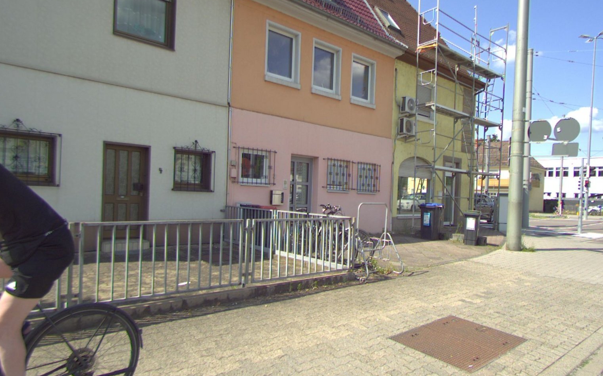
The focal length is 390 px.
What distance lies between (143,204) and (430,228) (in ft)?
25.7

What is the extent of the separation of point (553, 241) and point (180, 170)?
11.4 metres

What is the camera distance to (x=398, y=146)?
45.4ft

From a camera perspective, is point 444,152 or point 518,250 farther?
point 444,152

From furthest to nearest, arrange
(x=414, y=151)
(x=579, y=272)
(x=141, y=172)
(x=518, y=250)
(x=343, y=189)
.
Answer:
(x=414, y=151)
(x=343, y=189)
(x=518, y=250)
(x=141, y=172)
(x=579, y=272)

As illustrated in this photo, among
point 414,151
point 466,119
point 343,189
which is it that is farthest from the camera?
point 466,119

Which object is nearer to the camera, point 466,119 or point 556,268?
point 556,268

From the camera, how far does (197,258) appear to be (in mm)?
7520

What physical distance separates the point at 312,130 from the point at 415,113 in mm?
4599

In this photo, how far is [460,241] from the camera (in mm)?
11025

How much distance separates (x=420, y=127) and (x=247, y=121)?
7576 millimetres

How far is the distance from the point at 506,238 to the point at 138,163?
1091 cm

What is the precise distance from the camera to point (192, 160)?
9.49 meters

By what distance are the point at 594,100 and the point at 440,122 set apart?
23.5m

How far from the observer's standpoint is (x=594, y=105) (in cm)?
3062

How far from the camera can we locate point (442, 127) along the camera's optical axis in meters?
15.7

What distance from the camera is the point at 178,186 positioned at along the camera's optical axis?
29.6 ft

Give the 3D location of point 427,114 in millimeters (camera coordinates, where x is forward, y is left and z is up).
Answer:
(15427, -4969, 2797)

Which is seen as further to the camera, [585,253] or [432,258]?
[585,253]

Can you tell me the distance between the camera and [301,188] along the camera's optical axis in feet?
39.4

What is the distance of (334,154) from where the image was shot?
11.9m

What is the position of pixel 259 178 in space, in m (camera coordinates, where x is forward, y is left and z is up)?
(10.35, 1.11, 0.24)

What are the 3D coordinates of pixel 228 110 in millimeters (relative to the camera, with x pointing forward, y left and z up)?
(9655, 1774, 1804)
